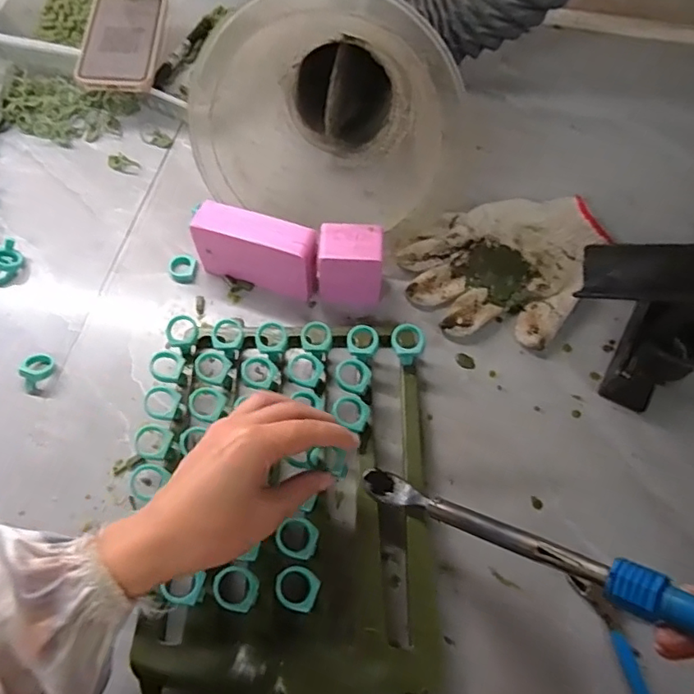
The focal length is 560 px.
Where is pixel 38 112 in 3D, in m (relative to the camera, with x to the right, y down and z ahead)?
(-0.348, -0.261, 0.619)

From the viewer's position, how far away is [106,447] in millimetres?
451

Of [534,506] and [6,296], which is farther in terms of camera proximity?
[6,296]

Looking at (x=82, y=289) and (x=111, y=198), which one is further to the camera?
(x=111, y=198)

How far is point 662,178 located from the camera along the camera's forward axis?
0.609 metres

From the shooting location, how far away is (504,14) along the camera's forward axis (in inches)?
22.50

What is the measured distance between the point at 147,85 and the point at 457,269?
0.375 metres

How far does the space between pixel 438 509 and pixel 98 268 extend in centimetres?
39.3

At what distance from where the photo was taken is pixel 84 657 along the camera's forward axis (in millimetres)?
274

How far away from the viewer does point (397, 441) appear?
0.461 m

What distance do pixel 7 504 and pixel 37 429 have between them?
6.5 cm

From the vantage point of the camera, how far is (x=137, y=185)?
0.592 metres

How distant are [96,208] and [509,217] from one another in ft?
1.381

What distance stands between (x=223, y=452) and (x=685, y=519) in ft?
1.171

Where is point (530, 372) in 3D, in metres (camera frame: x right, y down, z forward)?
(0.158, 0.024, 0.498)

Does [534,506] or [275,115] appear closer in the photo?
[534,506]

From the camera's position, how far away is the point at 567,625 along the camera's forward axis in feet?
1.323

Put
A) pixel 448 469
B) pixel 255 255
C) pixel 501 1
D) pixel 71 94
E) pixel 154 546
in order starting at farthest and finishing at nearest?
1. pixel 71 94
2. pixel 501 1
3. pixel 255 255
4. pixel 448 469
5. pixel 154 546

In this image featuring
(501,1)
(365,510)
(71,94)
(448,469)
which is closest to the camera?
(365,510)

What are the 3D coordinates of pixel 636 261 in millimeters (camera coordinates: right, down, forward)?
(230, -66, 469)

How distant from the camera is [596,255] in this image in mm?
483

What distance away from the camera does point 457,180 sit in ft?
1.947

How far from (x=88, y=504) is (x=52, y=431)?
0.072m
